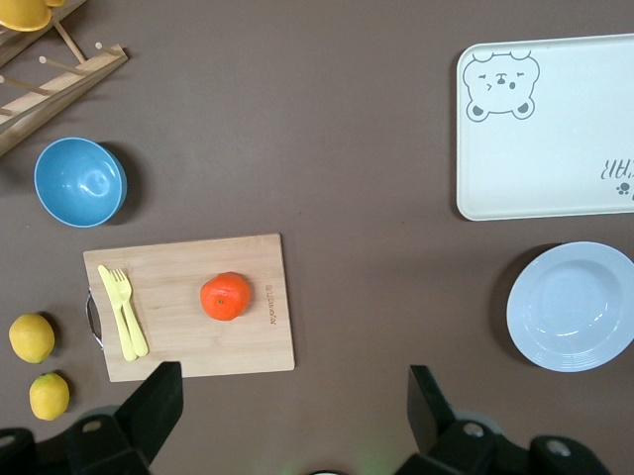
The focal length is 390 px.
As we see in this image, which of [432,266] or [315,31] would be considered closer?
[315,31]

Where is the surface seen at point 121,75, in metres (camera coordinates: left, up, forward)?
(0.311, 0.261, 0.596)

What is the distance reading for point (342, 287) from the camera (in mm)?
647

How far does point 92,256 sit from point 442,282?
0.586 m

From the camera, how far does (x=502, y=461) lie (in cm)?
9.9

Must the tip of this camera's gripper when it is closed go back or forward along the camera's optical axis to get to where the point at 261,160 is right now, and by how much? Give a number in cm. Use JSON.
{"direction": "forward", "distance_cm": 45.0}

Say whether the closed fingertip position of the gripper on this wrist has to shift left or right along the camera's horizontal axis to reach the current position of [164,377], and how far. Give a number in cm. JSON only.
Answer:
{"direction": "left", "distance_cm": 4.4}

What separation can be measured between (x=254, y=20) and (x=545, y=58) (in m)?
0.444

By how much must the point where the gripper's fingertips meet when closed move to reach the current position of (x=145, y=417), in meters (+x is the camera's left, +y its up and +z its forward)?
(0.044, 0.008, -0.046)

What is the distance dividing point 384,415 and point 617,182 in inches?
21.53

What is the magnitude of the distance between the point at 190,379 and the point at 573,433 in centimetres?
69.5

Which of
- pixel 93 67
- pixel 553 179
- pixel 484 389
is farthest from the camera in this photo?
pixel 484 389

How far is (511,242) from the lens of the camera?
628 mm

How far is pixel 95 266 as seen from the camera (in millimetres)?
639

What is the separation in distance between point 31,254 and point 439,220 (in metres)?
0.690

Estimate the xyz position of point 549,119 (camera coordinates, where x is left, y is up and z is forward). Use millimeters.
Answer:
(-355, 190, 590)

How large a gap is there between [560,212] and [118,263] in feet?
2.393

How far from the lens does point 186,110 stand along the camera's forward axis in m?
0.603

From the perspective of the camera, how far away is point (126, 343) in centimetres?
65.4

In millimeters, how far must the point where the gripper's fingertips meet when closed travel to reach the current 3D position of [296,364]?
532

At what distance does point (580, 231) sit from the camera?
2.044ft

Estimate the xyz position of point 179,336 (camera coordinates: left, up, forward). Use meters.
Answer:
(0.241, -0.164, 0.657)

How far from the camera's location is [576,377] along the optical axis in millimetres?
669

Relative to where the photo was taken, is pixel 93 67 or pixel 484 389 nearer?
pixel 93 67

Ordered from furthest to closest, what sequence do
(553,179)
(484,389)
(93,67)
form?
(484,389) > (553,179) > (93,67)

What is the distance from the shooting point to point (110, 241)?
2.110 ft

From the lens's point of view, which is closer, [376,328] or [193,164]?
[193,164]
